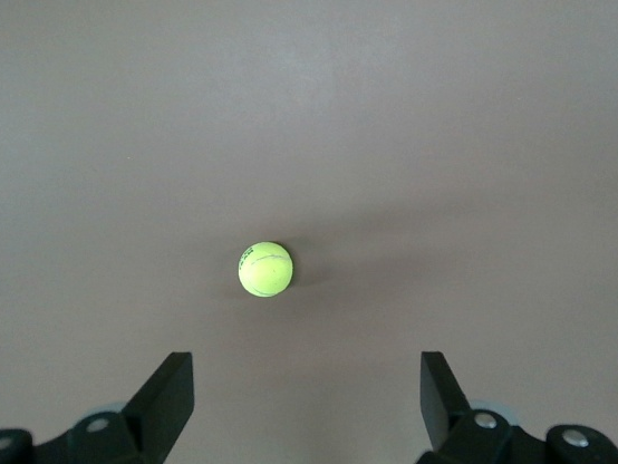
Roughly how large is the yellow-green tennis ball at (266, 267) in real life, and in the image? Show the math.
Physical span: about 6.3 cm
Opposite edges: (266, 242), (266, 296)
Span in pixels = 296 - 242 = 54 px
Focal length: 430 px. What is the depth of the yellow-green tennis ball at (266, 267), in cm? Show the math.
Depth = focal length * physical span / span in pixels = 430 * 6.3 / 54 = 50.2 cm
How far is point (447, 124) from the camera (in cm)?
53.9
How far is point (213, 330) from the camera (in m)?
0.583
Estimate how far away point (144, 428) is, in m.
0.116
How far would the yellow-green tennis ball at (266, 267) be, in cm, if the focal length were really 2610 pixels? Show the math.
Depth = focal length * physical span / span in pixels = 2610 * 6.3 / 54 = 304.5 cm
